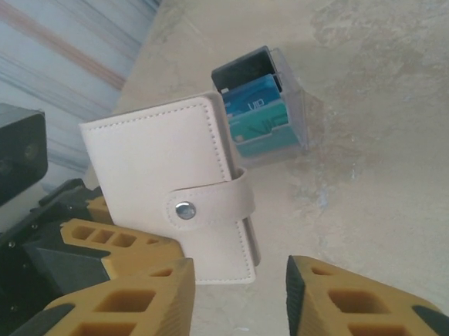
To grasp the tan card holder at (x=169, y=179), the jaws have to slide left.
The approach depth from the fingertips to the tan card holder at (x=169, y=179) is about 61 mm.
